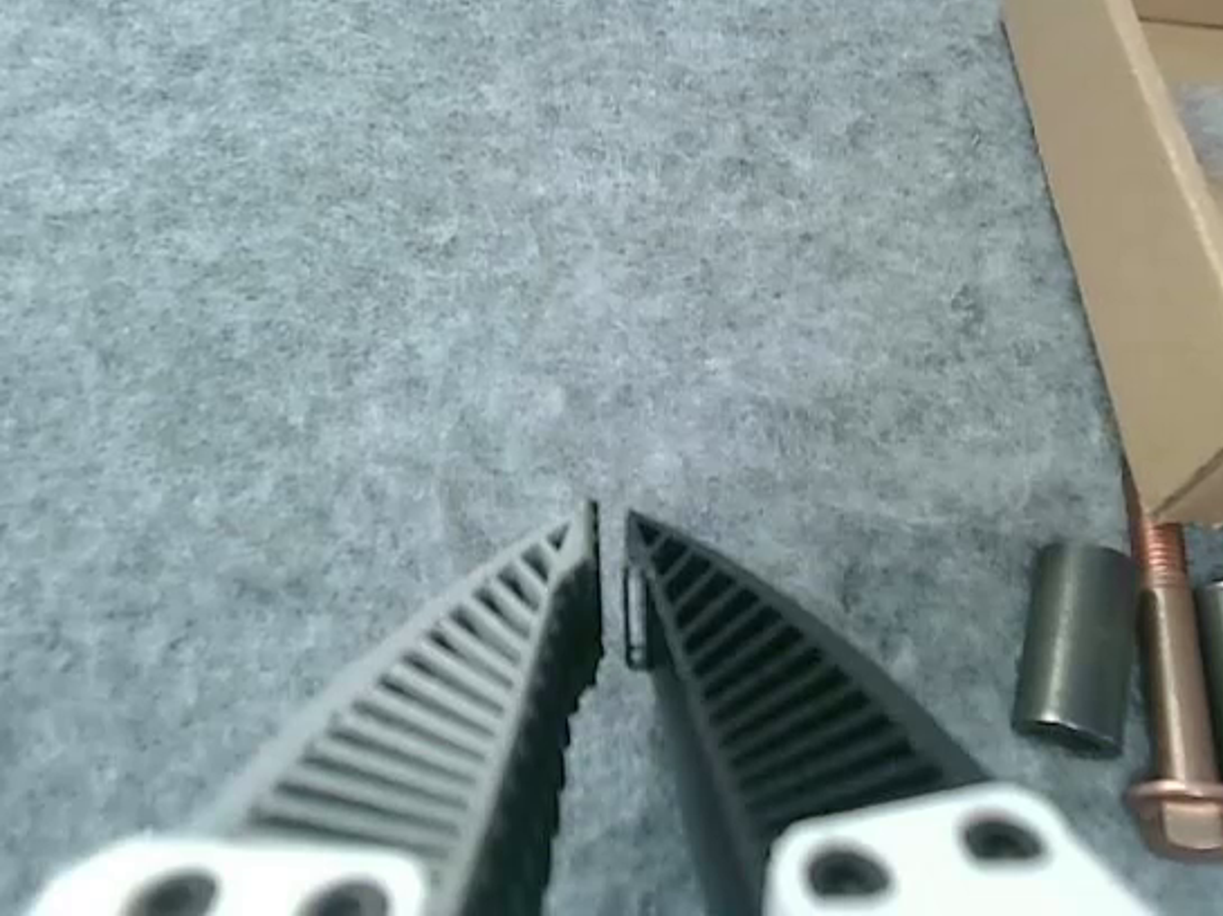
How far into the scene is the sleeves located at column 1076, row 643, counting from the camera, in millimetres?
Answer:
161 millimetres, roughly.
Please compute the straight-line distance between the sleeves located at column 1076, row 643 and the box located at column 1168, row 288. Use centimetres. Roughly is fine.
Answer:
They're about 6 centimetres apart.
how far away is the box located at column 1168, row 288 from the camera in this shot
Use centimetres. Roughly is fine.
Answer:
The depth is 17 centimetres.
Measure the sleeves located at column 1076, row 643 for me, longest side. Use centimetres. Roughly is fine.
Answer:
Around 3 centimetres, longest side.
